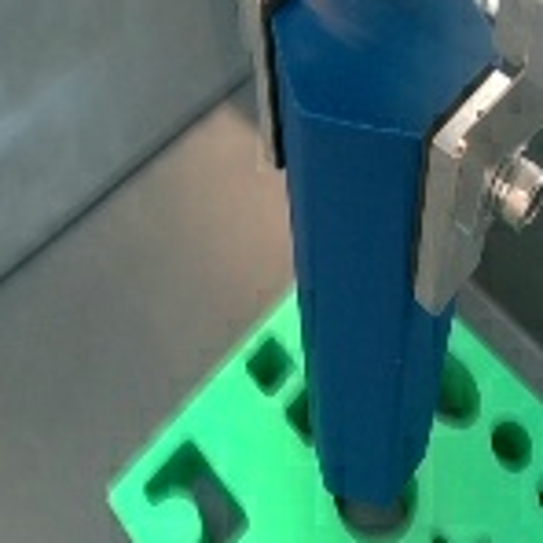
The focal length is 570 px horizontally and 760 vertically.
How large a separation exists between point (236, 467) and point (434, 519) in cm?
12.3

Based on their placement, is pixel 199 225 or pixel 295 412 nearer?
pixel 295 412

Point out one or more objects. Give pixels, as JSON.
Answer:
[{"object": "peg", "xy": [365, 328]}]

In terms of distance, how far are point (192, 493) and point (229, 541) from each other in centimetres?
3.6

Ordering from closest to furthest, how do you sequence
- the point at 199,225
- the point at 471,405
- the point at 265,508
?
1. the point at 265,508
2. the point at 471,405
3. the point at 199,225

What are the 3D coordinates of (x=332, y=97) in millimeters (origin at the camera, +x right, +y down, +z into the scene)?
(13, -27, 120)

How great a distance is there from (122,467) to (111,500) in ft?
0.204

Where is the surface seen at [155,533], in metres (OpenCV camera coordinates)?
(-0.068, 0.117, 0.341)

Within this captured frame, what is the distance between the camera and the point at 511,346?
1.411 feet

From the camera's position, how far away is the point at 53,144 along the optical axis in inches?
19.93

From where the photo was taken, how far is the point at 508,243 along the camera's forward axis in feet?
1.361

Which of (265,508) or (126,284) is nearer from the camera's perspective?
(265,508)

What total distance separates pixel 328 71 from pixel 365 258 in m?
0.033

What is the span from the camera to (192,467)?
0.387 metres

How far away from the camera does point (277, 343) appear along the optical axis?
0.396 m

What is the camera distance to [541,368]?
42.0cm

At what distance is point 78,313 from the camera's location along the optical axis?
18.84 inches

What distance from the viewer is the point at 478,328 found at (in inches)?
17.35
